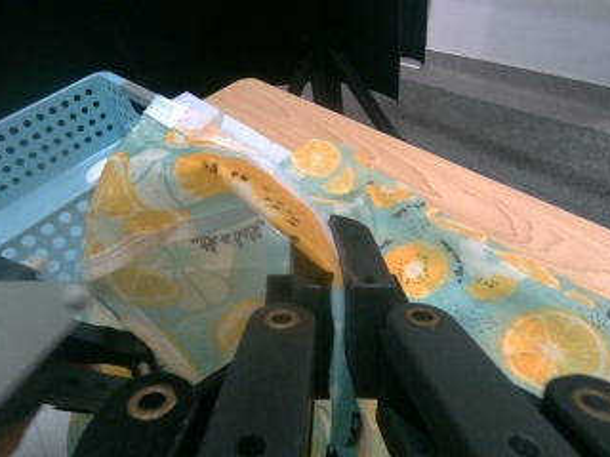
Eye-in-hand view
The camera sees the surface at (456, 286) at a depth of 27.9cm.
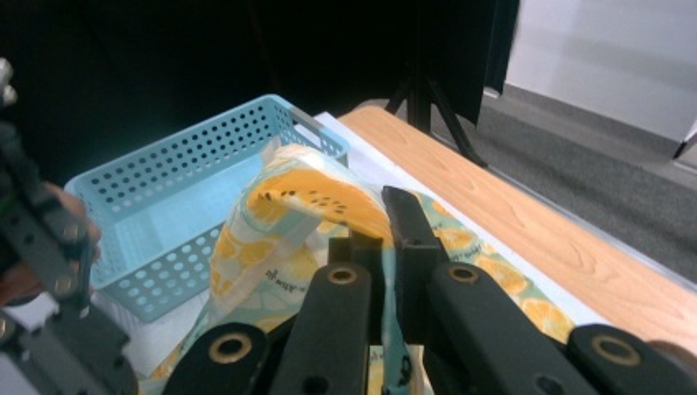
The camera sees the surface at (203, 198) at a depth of 49.9cm.
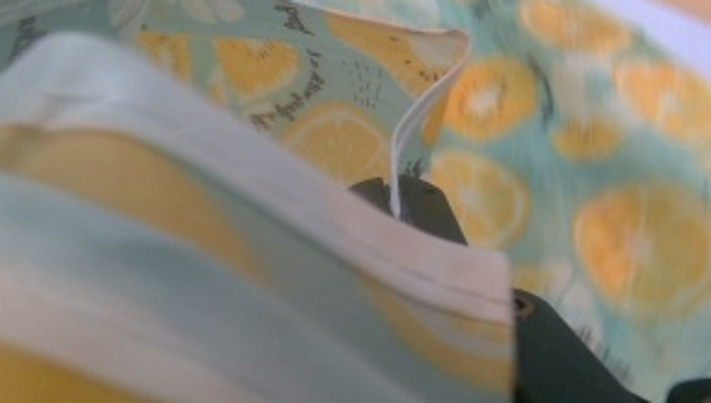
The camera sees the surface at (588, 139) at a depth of 23.1cm.
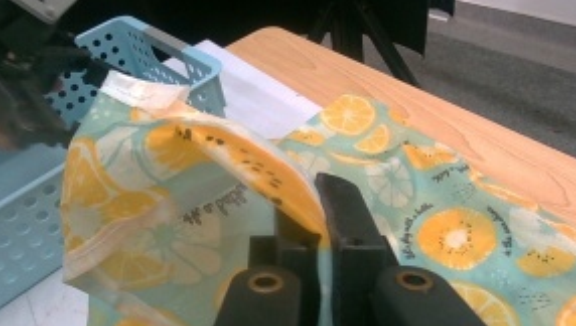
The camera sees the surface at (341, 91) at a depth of 47.0cm.
